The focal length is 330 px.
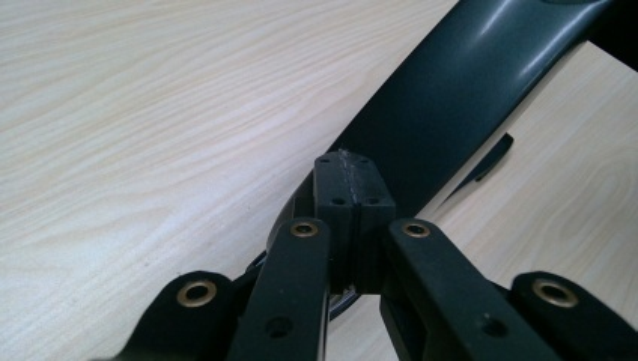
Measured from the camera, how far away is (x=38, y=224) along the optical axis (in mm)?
177

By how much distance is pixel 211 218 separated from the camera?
196 mm

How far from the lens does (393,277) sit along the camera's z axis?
7.6cm

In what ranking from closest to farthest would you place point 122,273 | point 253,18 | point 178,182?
point 122,273 < point 178,182 < point 253,18

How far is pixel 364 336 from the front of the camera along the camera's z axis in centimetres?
17.6

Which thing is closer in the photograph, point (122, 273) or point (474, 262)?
point (122, 273)

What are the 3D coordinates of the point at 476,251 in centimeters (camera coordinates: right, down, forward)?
(10.5, 4.8, 21.5)

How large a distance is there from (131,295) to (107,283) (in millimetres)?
14

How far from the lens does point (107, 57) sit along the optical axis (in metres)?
0.248

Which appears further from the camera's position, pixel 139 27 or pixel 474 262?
pixel 139 27

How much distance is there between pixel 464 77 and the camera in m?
0.102

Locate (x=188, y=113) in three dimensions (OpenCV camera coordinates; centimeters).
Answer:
(-9.2, -4.8, 23.4)

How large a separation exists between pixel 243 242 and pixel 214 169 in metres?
0.055

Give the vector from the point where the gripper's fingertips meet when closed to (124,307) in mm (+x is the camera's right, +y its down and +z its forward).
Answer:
(-108, 58, 51)

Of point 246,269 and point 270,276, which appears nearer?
point 270,276

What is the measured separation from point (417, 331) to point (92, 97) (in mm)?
256

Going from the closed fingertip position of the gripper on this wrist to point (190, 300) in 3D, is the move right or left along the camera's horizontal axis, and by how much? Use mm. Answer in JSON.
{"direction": "left", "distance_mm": 34}

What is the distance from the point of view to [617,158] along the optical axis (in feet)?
0.954

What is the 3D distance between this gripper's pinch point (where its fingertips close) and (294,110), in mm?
156

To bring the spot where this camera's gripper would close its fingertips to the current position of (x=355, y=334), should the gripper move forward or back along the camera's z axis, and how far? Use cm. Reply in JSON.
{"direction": "forward", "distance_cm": 6.3}

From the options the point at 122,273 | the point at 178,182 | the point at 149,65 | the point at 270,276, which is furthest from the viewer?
the point at 149,65

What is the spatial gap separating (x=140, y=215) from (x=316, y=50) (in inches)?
7.99

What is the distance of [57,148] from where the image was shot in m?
0.202

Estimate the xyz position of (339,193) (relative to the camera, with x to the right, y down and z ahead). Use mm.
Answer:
(6, 4, 88)

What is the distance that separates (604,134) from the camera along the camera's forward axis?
306mm

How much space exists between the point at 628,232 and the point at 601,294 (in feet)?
0.225

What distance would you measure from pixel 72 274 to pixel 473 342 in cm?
19.4
